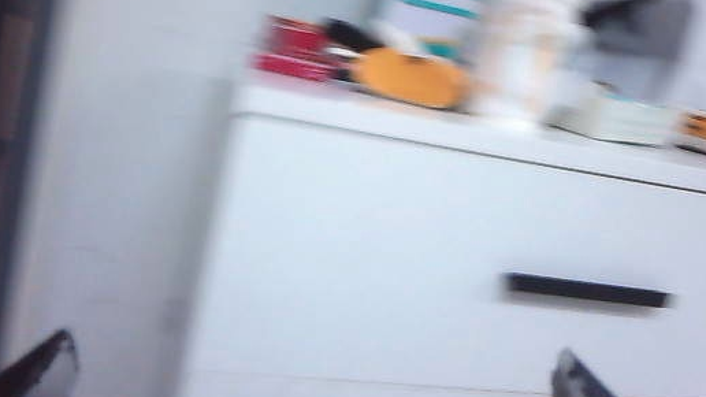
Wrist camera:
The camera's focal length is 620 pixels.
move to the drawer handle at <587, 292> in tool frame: right by 176 millimetres, down by 284 millimetres, forward by 298 millimetres
